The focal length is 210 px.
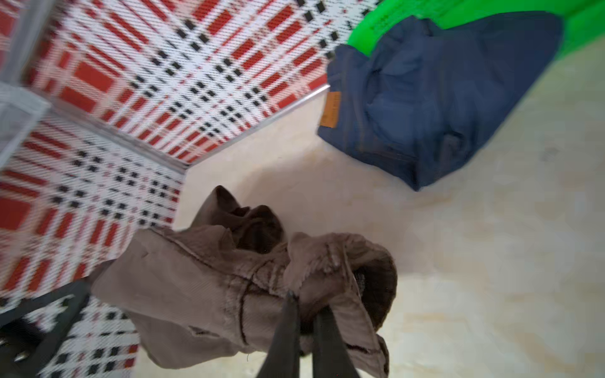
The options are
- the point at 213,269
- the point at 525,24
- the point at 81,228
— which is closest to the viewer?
the point at 213,269

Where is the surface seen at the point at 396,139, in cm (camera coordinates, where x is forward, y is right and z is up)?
(29.1, 12.9, 6.0)

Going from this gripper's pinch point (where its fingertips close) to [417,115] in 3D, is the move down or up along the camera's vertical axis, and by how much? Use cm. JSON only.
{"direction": "up", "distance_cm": 13.2}

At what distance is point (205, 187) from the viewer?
0.721 metres

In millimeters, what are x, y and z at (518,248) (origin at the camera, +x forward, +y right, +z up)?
(252, 258, -68)

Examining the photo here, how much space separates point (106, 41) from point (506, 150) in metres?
0.790

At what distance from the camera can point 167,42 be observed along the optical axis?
488mm

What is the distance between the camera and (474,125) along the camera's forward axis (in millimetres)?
239

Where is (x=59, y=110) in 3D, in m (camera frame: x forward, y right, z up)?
(0.602, -0.693, 0.202)

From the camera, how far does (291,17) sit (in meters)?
0.466

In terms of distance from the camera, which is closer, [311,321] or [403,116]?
[311,321]

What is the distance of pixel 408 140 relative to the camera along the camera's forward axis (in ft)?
0.911

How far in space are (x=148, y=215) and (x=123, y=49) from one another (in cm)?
49.7

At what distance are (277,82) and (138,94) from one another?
0.388 m

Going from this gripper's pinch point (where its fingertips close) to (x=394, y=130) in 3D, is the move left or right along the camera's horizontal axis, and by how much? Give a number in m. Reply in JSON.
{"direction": "right", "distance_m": 0.124}

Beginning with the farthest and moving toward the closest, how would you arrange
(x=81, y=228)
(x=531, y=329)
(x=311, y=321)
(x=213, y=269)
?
1. (x=81, y=228)
2. (x=531, y=329)
3. (x=213, y=269)
4. (x=311, y=321)

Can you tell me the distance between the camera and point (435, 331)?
263 millimetres

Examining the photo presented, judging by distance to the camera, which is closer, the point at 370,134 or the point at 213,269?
the point at 213,269

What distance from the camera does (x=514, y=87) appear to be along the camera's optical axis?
0.230 meters

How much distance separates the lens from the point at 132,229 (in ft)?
2.324

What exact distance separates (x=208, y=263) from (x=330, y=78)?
0.400 m

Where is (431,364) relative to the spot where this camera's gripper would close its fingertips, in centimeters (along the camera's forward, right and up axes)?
(15.7, 15.4, -14.7)

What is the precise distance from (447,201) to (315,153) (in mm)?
275

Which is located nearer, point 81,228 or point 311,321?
point 311,321

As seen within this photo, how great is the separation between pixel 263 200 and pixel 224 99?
0.320 metres

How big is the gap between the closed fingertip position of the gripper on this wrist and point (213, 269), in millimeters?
81

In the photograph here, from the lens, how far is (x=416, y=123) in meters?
0.264
